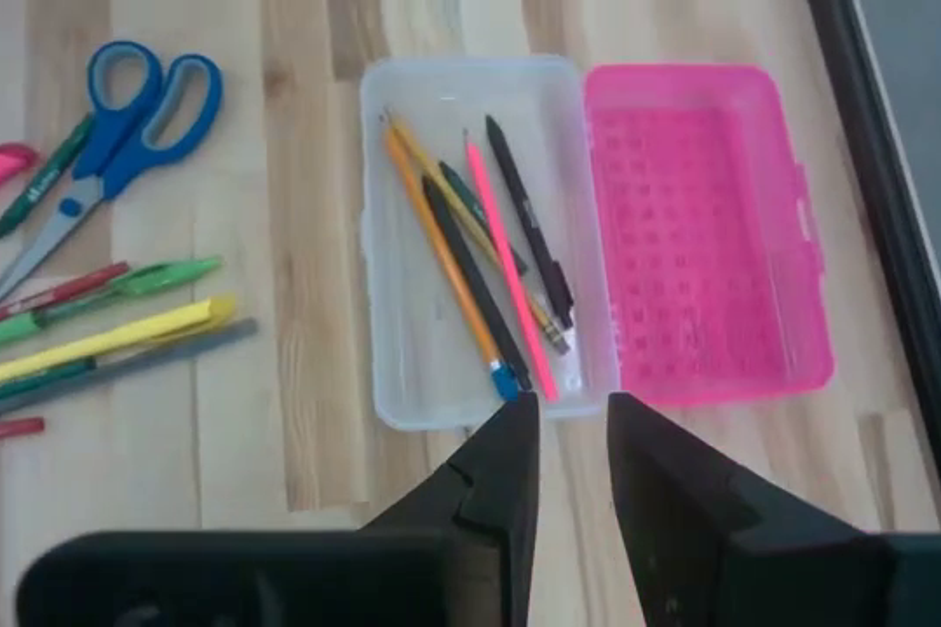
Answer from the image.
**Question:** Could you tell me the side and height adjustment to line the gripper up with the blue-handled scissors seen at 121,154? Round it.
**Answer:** left by 24 cm / up by 3 cm

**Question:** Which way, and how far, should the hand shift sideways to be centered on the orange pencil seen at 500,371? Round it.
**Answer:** left by 2 cm

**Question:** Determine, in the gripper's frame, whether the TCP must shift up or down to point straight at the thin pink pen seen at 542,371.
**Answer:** down

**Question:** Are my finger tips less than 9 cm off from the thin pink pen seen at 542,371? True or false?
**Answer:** false

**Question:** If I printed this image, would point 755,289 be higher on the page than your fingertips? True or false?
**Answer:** true

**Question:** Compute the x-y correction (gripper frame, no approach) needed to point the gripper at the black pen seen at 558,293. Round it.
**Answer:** right by 1 cm / down by 5 cm

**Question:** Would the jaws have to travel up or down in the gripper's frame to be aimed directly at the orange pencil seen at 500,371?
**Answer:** down

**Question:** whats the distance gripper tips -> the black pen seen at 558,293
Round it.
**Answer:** 23 cm

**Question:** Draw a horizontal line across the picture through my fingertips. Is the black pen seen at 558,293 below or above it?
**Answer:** above

